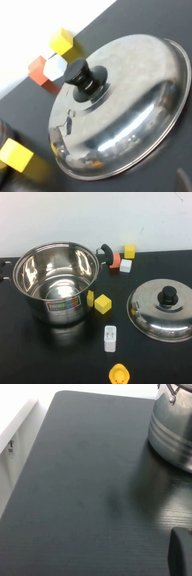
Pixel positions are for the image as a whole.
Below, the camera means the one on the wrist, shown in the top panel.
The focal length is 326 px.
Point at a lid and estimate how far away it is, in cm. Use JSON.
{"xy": [128, 114], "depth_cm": 37.2}
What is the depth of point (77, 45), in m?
0.65
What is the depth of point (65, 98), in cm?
47.1
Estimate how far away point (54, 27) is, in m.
0.68
